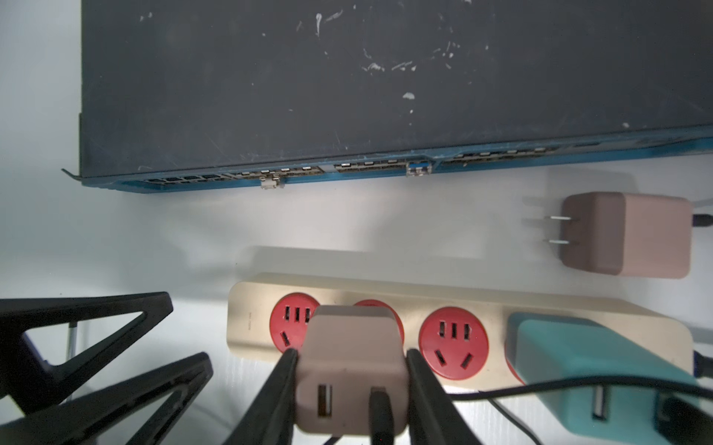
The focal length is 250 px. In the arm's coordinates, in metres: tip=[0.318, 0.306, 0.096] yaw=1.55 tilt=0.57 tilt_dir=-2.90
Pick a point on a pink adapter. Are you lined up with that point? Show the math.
Pink adapter: at (351, 335)
Going straight down, the gripper lands at: (352, 361)
Offset right in the picture ≈ -0.001 m
Offset up in the picture ≈ 0.008 m
Picture right, in the arm's axes = (cos(yaw), sin(yaw)) = (cos(1.55), sin(1.55)) = (0.021, 1.000)
Picture up, in the arm's axes = (-sin(yaw), cos(yaw)) = (-1.000, 0.021)
Move = offset right × picture right + offset up × picture up = -0.001 × (0.021, 1.000) + 0.008 × (-1.000, 0.021) = (-0.008, -0.001) m
Goal = tip + move = (0.318, 0.306) + (-0.008, -0.001) = (0.310, 0.305) m
Distance to move = √((-0.008)² + (-0.001)²) = 0.008 m
Lined up (within 0.02 m)? 0.008 < 0.02, so yes
